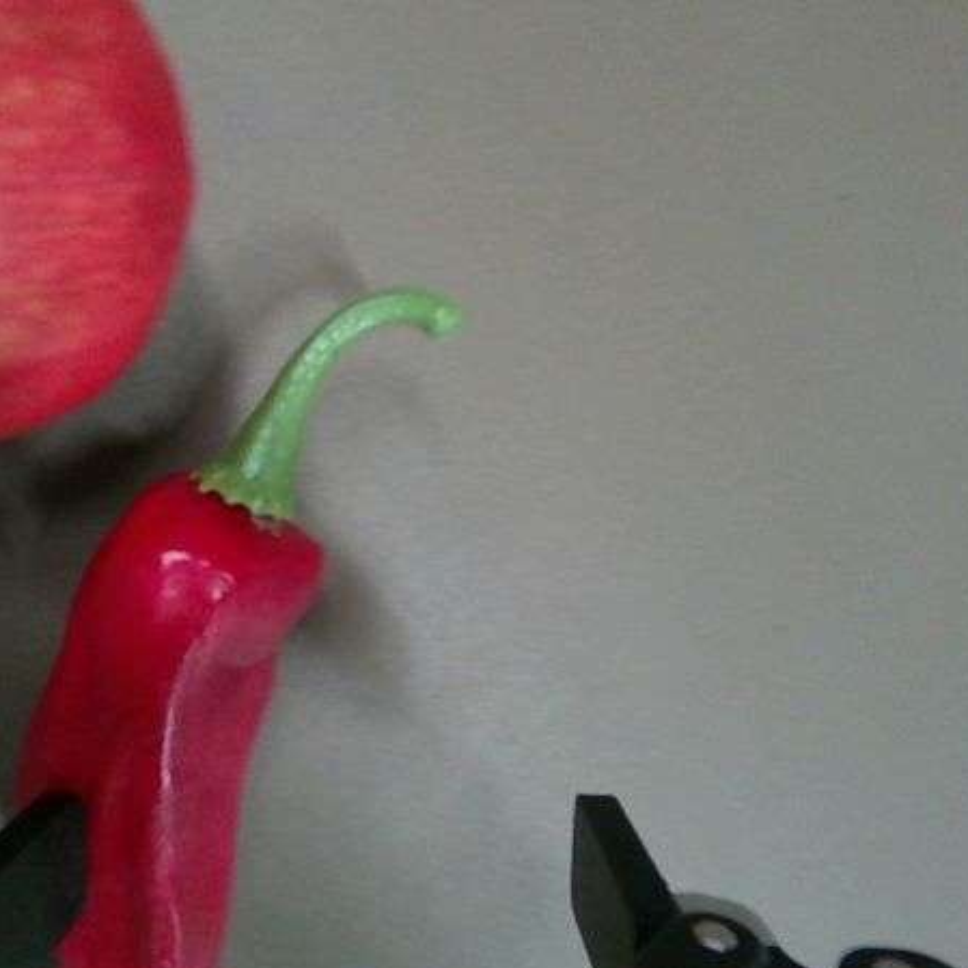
### Is the red chili pepper at (171, 712) located on the left relative to the gripper in this image?
yep

